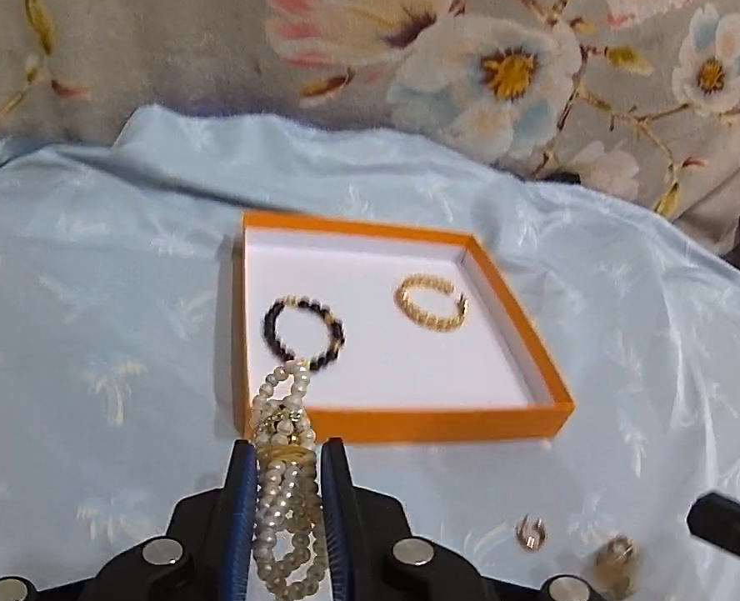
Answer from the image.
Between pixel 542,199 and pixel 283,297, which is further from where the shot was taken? Pixel 542,199.
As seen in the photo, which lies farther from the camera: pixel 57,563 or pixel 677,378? Pixel 677,378.
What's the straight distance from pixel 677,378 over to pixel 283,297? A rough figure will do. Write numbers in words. Thirty-five centimetres.
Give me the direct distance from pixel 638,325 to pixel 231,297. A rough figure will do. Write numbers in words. Thirty-eight centimetres.
